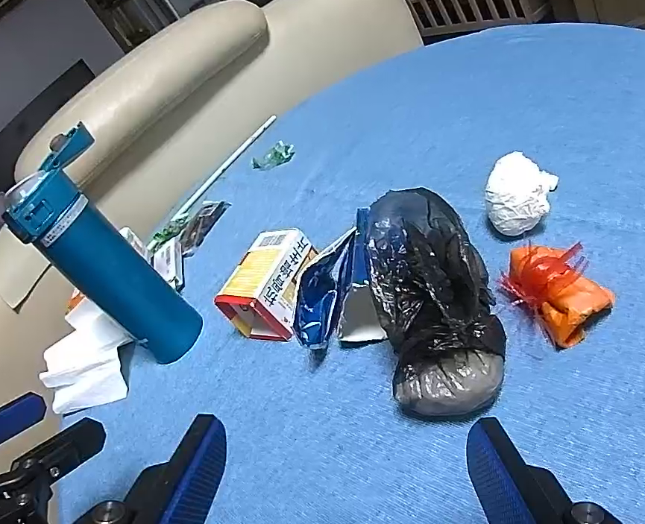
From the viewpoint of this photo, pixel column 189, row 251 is 585 millimetres away.
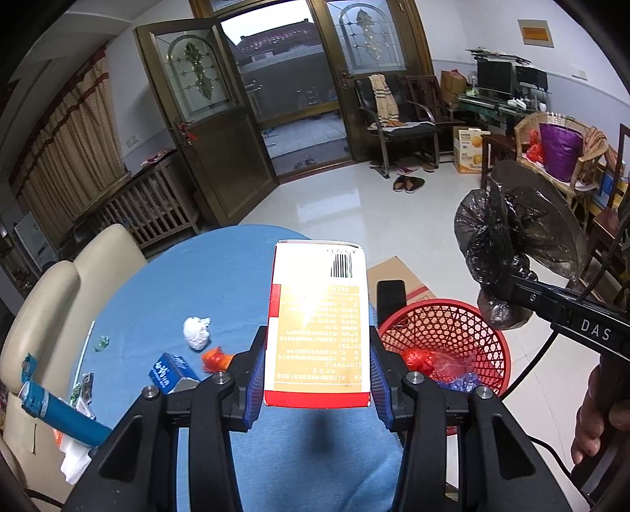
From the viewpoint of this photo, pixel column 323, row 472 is 223 millimetres away.
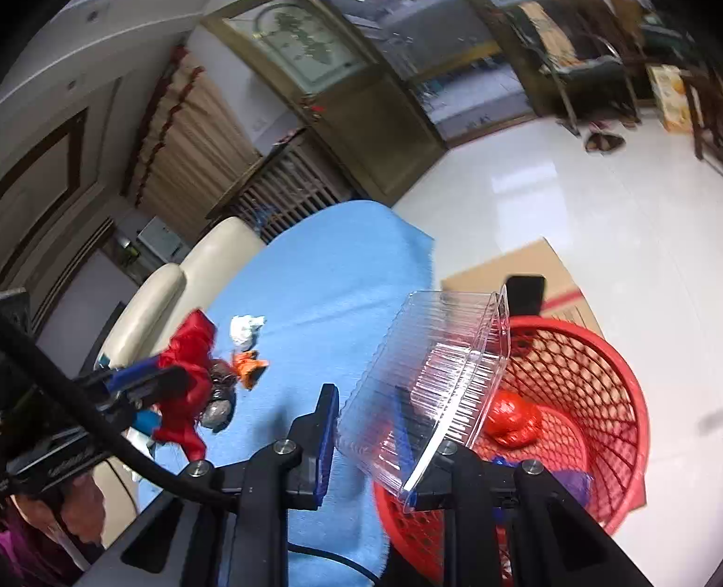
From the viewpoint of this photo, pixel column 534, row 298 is 378 millimetres away.
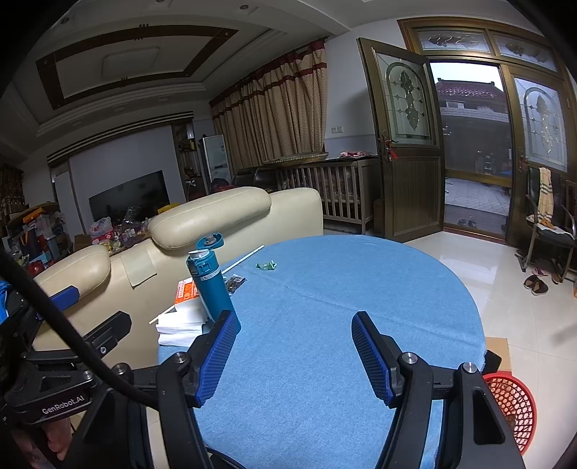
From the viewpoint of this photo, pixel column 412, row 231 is 2193 millimetres away.
